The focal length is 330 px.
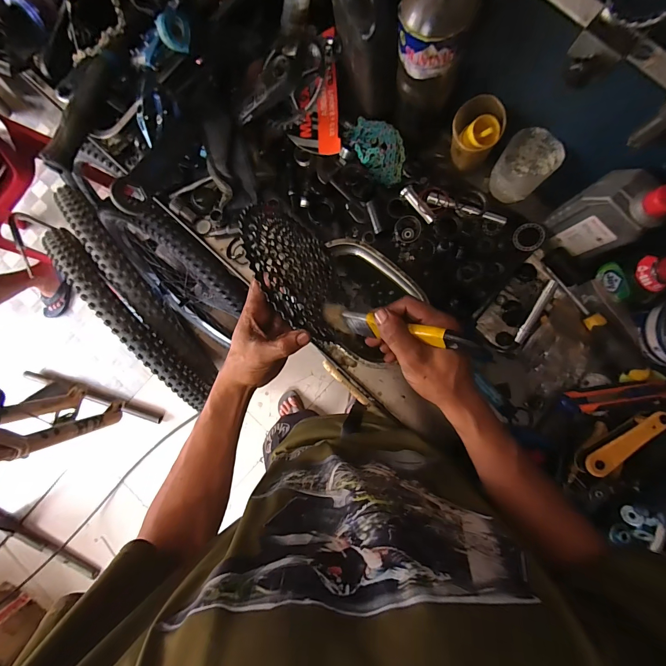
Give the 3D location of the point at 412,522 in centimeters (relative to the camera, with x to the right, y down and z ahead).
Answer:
(6.3, 15.0, 26.4)

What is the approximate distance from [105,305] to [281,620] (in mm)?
775

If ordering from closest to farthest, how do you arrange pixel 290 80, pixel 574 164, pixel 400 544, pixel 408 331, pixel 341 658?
pixel 341 658 < pixel 400 544 < pixel 408 331 < pixel 574 164 < pixel 290 80

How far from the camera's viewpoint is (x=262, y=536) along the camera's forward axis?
260 millimetres

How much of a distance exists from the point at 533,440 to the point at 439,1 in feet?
1.84

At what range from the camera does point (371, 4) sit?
0.38 meters

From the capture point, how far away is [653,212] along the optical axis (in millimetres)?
362

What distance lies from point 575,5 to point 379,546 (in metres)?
0.49

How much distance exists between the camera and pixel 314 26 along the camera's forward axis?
22.01 inches

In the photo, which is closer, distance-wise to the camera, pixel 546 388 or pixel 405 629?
pixel 405 629

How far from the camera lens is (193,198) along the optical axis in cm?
56.8

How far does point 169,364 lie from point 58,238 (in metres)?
0.41

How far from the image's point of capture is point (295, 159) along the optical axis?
0.57 m

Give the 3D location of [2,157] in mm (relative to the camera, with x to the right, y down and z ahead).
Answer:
(-1025, -544, 1033)

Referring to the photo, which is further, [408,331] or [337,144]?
[337,144]

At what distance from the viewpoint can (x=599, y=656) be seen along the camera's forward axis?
0.17 m

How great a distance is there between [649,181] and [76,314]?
6.232 feet

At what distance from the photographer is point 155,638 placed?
0.20 m

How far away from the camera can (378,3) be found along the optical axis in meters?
0.38

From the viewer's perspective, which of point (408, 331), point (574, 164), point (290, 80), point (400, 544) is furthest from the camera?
point (290, 80)

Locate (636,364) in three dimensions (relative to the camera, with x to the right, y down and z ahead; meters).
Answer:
(0.436, 0.046, 0.479)

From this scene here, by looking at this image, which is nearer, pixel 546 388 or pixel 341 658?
pixel 341 658

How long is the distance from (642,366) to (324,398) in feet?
3.48
